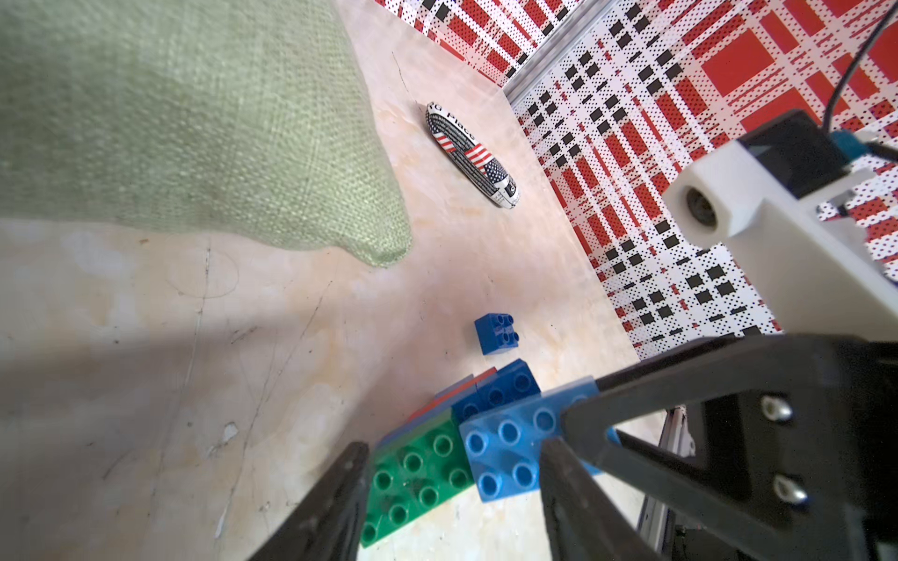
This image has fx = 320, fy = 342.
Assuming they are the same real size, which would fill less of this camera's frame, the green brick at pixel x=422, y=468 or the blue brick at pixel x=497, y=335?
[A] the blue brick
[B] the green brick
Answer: [A] the blue brick
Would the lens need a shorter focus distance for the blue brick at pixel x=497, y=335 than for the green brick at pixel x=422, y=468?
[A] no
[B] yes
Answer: [A] no
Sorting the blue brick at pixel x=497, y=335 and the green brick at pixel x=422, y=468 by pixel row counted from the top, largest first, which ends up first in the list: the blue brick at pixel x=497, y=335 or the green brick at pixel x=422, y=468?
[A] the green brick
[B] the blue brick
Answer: [A] the green brick
